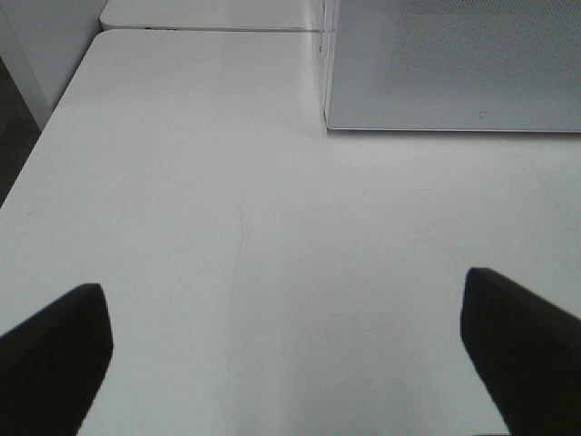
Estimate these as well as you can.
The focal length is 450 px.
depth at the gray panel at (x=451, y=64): 460 mm
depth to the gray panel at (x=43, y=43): 549 mm
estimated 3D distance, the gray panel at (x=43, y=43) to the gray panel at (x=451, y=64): 475 mm
